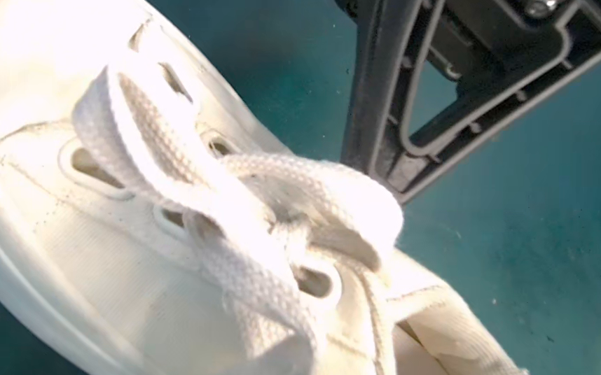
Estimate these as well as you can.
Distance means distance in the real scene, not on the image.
For the log: distance between the point at (138, 330) and the point at (371, 161)?
Answer:
About 3.0 in, straight-line.
Does the camera see the point at (433, 160) at a greater distance than the point at (307, 320)? Answer yes or no.
Answer:
Yes
I'm trying to figure out if the point at (138, 330) or the point at (553, 341) is closer to the camera. Which?
Answer:
Closer: the point at (138, 330)
The point at (371, 161) vs the point at (494, 268): is the first one nearer the camera? Answer yes or no.
Answer:
Yes
the depth at the point at (116, 36)?
Answer:
It's 5.5 in away.
